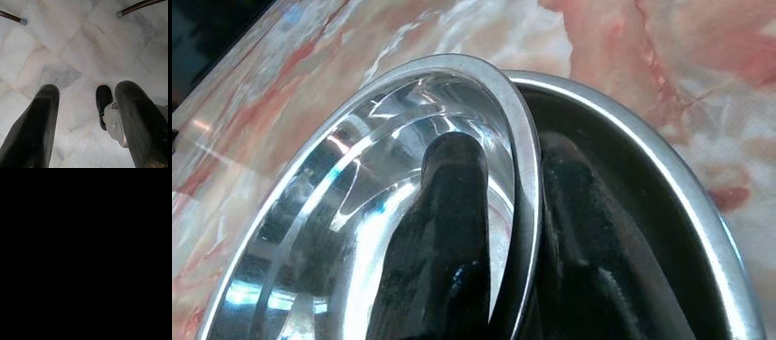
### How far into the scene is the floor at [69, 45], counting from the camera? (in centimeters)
I'd estimate 65.3 cm.

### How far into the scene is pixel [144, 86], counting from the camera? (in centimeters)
I'd estimate 63.5 cm.

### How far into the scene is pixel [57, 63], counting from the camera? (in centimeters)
I'd estimate 65.9 cm.

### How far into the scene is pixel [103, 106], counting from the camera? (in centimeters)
I'd estimate 59.6 cm.

